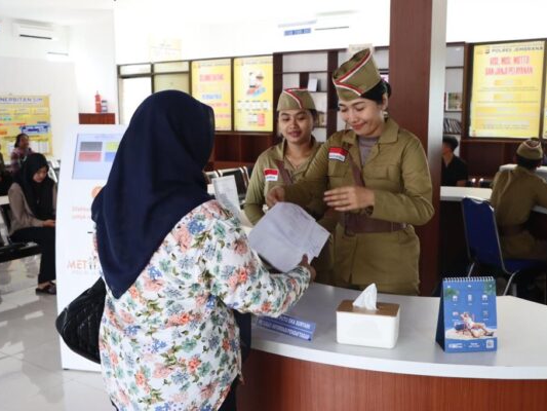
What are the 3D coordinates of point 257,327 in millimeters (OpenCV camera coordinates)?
(-54, 402, 1888)

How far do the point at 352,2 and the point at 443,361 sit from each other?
9.73m

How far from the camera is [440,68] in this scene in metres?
3.19

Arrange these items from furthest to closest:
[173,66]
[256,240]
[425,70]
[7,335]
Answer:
[173,66], [7,335], [425,70], [256,240]

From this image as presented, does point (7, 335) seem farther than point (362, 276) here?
Yes

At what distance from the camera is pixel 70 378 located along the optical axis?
3683mm

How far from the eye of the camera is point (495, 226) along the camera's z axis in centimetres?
383

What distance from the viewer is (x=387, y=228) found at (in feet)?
7.43

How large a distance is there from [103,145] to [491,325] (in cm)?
263

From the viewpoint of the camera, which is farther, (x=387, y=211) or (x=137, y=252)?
(x=387, y=211)

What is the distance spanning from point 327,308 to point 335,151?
70 cm

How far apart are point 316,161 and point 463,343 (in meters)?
1.14

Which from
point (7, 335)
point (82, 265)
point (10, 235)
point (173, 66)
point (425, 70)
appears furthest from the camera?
point (173, 66)

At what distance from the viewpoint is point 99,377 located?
3697mm

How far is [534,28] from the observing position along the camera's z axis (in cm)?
909

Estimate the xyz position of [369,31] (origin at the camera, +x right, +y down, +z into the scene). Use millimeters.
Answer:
(1852, -3339, 10951)

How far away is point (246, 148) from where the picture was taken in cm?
1135

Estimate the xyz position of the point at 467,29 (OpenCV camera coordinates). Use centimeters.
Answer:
(329, -298, 965)

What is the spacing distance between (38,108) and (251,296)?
1188 centimetres

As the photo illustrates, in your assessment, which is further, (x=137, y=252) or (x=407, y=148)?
(x=407, y=148)

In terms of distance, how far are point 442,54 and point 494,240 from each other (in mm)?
1399

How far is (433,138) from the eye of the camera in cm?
319

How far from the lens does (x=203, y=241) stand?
142cm
